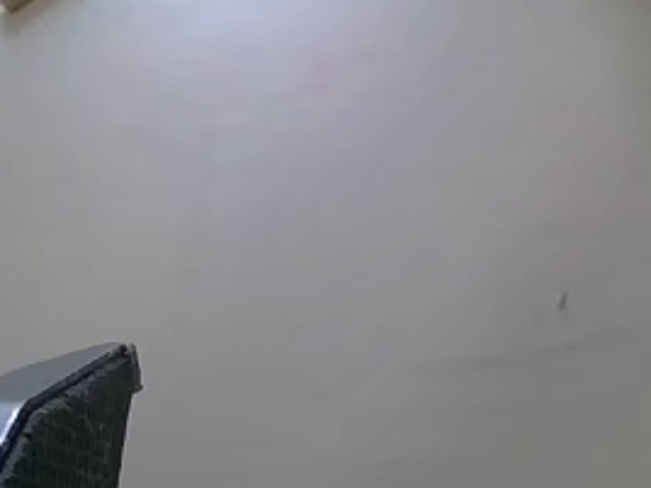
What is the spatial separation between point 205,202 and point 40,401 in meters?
0.18

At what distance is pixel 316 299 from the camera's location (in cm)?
22.2

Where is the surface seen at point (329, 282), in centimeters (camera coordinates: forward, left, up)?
(22.5, -0.1, -0.9)

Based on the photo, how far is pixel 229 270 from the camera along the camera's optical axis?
0.23 meters

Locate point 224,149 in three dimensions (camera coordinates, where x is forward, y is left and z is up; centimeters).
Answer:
(26.3, 2.7, 2.6)

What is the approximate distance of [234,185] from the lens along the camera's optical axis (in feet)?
0.83

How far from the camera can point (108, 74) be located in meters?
0.29

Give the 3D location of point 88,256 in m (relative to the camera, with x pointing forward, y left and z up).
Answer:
(0.250, 0.062, -0.003)

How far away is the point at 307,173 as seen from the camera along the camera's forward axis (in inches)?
9.86

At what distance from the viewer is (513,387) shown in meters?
0.19

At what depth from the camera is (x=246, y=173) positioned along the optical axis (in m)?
0.26

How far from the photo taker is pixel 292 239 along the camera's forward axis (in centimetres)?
23.7

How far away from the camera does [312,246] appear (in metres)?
0.23
